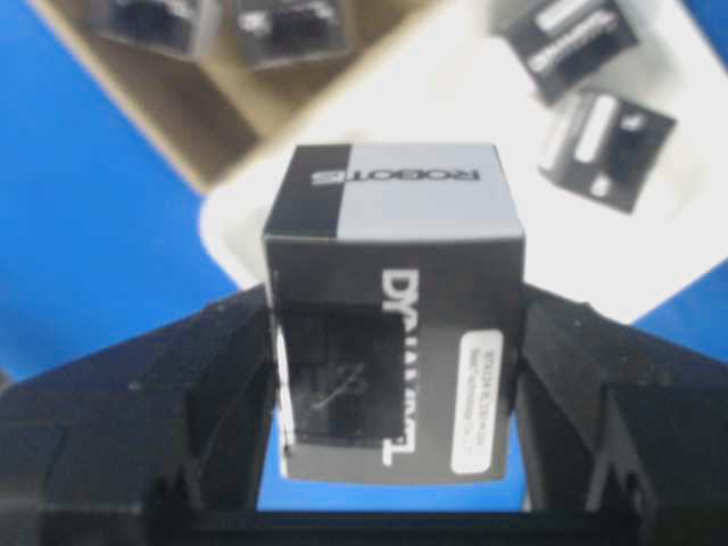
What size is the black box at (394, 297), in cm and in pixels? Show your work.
Real size ≈ 7.0 cm
Endpoints: (394, 145), (394, 482)
Apparent size = 482 - 145 = 337 px
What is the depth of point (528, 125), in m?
0.439
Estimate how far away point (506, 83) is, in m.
0.429
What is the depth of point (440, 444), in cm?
14.5
